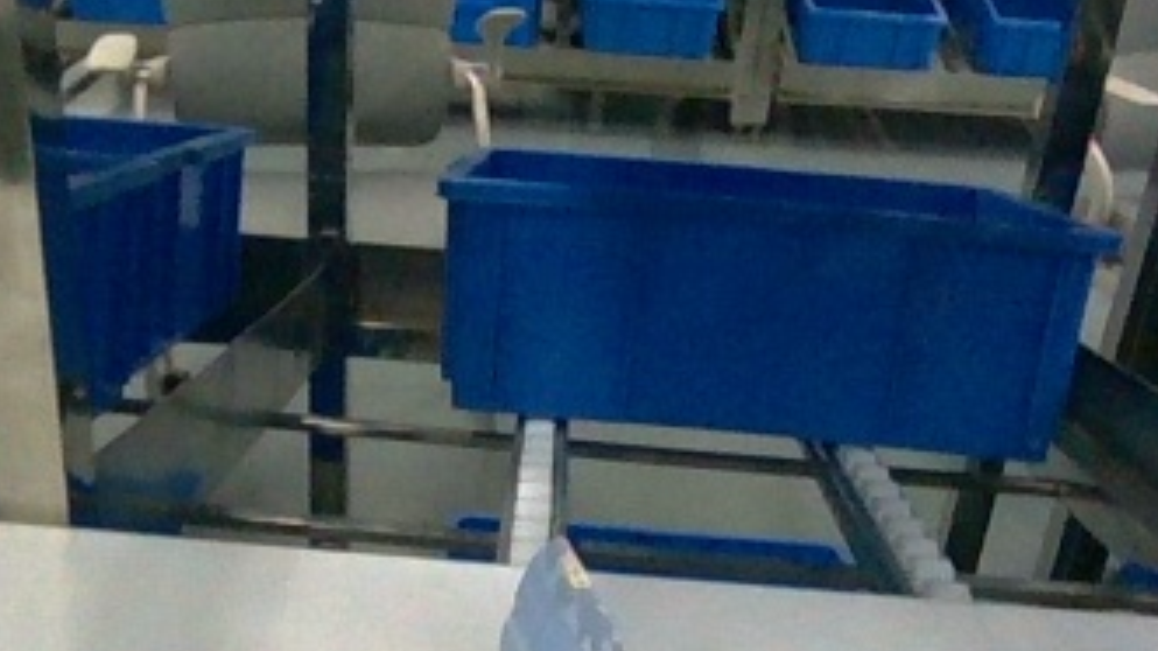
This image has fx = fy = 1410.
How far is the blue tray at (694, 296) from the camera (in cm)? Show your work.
Real size: about 43.7 cm
Endpoints: (448, 275), (1075, 330)
Apparent size = sqrt((1075 - 448)^2 + (330 - 275)^2) = 629 px
Distance = focal length * real size / apparent size = 1410 * 43.7 / 629 = 98.0 cm
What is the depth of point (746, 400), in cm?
100.9
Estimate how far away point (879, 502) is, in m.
0.904
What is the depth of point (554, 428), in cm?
101.1
